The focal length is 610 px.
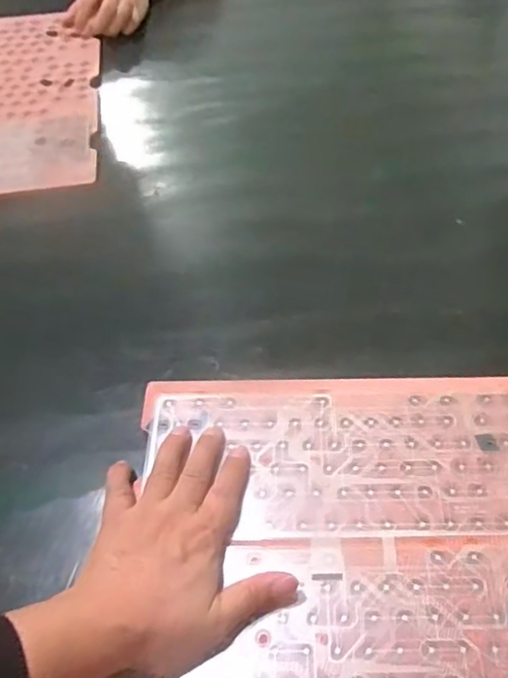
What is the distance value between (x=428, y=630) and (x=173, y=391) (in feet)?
0.818

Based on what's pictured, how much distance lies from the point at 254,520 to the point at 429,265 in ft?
0.951

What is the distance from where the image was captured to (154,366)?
19.64 inches

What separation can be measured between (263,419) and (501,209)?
33.3cm

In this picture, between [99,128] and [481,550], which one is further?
[99,128]

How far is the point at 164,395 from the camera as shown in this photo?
0.472 meters

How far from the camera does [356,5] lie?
941 millimetres

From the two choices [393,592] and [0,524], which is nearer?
[393,592]

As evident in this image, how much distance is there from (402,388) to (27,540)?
11.51 inches

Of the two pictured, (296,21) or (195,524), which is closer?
(195,524)

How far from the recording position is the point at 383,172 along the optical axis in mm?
659

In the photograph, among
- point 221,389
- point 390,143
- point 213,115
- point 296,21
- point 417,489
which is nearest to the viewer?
point 417,489

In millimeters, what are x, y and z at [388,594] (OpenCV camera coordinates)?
(86, 163, 368)

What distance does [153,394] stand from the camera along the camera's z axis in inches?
18.63

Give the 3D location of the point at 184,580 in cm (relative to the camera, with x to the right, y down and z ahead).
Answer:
(-3.9, 14.3, 34.9)

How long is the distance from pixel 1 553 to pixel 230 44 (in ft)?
2.392

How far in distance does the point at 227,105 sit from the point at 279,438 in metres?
0.482

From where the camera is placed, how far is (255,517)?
1.336ft

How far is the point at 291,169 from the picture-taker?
68.7 cm

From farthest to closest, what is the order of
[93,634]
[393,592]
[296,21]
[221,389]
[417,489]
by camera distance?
1. [296,21]
2. [221,389]
3. [417,489]
4. [393,592]
5. [93,634]

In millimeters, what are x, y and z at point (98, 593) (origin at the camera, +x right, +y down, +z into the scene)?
(-85, 143, 334)

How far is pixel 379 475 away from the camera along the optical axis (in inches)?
16.47

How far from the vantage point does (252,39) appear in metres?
0.891
